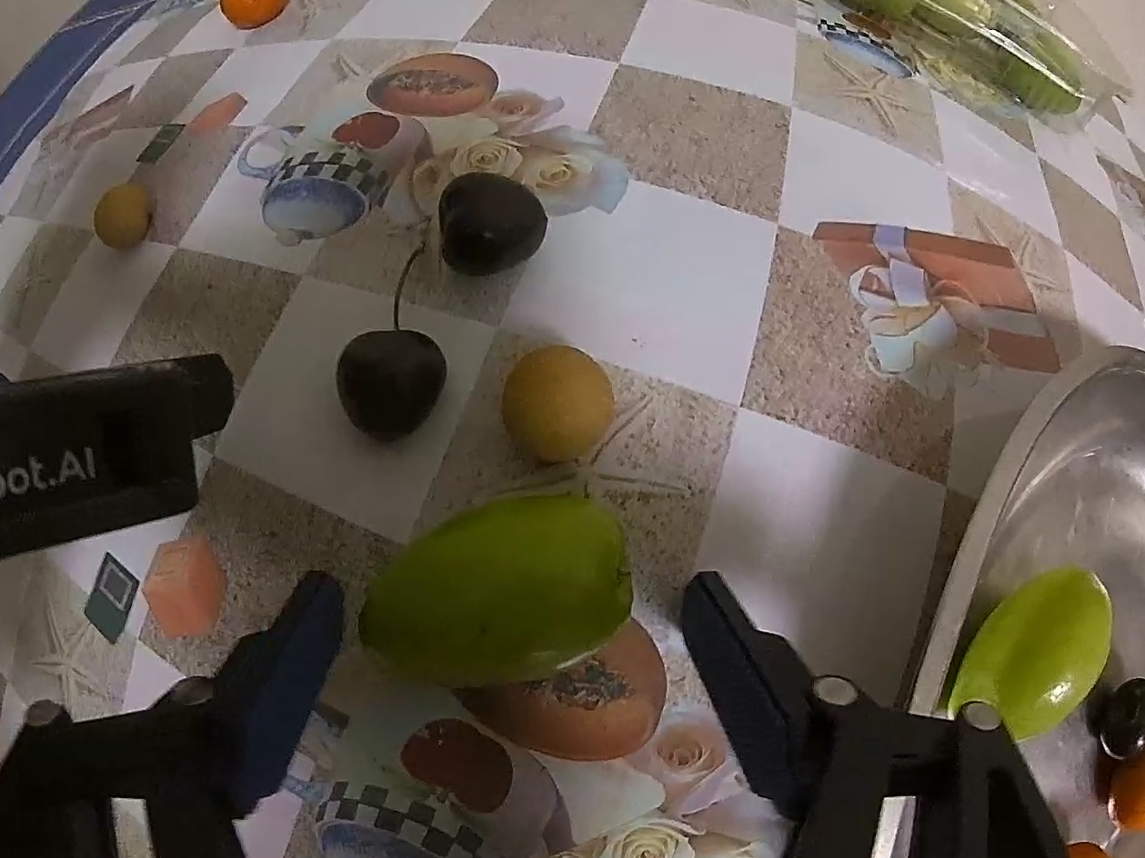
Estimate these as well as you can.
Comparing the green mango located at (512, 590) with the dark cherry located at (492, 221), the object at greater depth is the dark cherry.
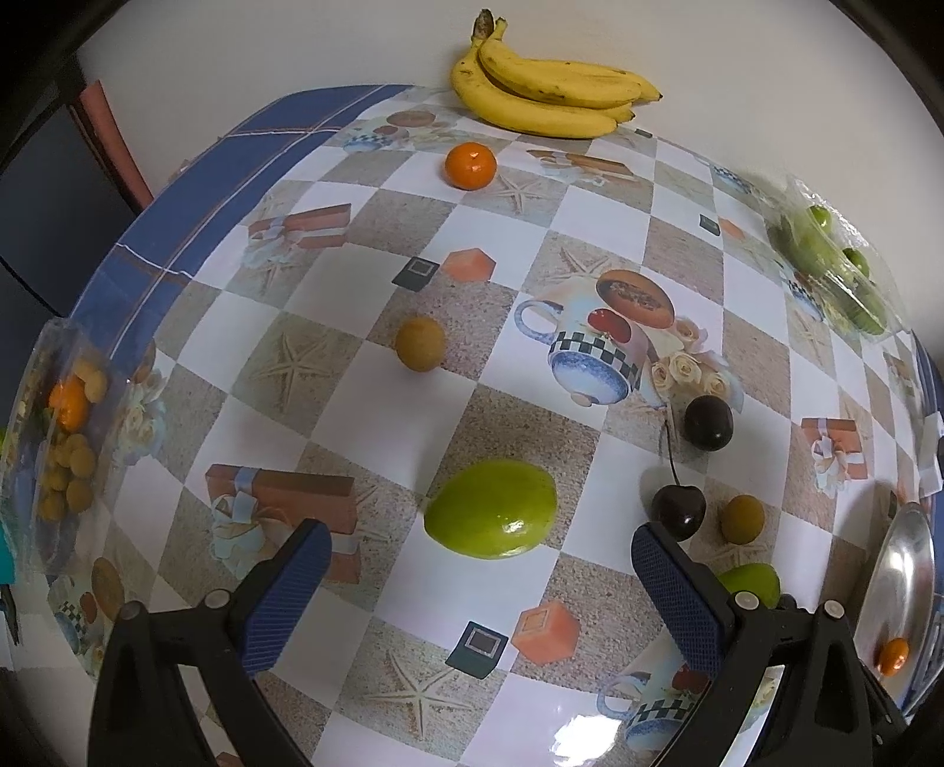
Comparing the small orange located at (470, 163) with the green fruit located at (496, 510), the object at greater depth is the small orange.
